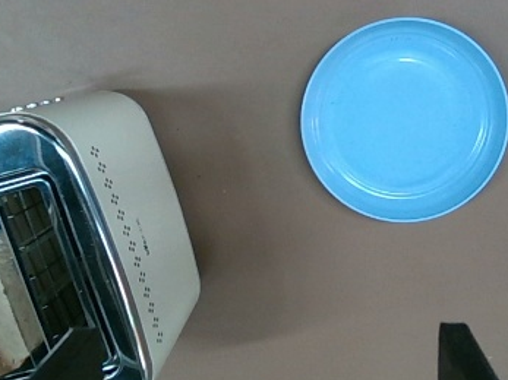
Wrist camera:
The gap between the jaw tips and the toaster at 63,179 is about 11.3 in.
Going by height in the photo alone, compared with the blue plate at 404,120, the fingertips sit lower.
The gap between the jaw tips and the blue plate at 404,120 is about 16.3 in.
